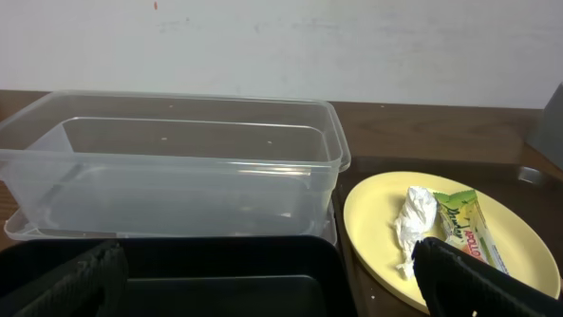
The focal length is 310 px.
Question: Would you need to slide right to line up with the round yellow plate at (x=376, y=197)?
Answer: yes

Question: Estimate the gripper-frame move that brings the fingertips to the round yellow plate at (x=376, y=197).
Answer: right: 12.2 cm, down: 13.3 cm, forward: 21.7 cm

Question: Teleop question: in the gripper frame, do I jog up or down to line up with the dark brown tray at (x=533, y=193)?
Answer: down

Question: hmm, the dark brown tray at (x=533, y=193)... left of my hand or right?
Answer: right

